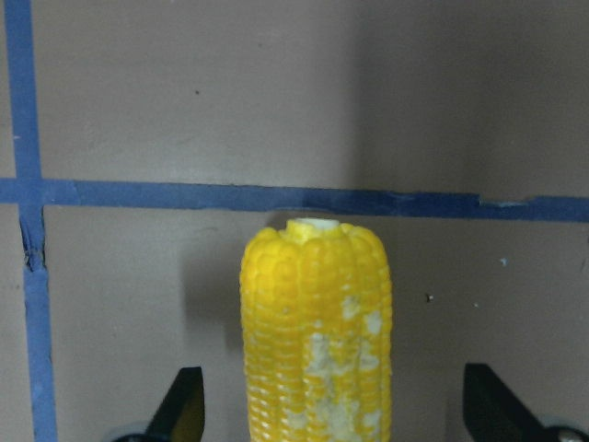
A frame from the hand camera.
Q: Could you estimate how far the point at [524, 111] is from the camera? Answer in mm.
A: 162 millimetres.
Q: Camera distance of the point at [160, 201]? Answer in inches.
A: 6.5 inches.
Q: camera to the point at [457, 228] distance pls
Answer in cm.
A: 16.9 centimetres.
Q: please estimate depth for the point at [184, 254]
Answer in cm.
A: 17.0 centimetres.
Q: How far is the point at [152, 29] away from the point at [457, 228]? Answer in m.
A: 0.138 metres.
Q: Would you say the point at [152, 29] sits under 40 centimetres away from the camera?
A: Yes.
